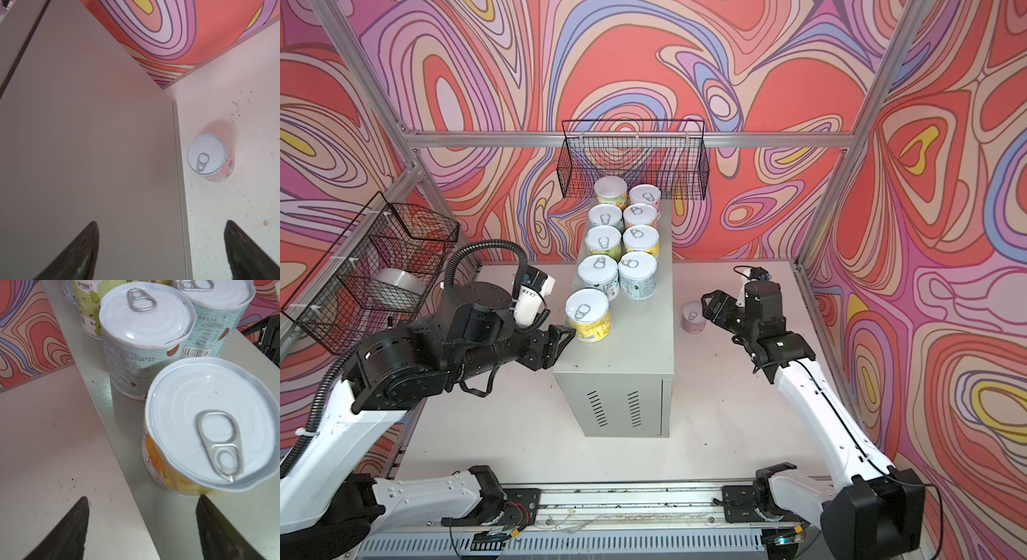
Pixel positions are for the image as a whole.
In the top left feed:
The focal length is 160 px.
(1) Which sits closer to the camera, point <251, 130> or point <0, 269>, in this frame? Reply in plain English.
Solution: point <0, 269>
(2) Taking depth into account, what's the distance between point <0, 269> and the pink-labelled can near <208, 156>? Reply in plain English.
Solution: 27.6 cm or so.
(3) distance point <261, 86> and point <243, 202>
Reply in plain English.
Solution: Around 23.0 cm, point to point.
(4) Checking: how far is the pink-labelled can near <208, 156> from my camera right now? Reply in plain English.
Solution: It's roughly 27.7 cm from the lens.
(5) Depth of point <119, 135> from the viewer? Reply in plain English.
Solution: I'd say 25.0 cm.
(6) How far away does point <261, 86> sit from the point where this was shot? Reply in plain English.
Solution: It's about 30.7 cm away.
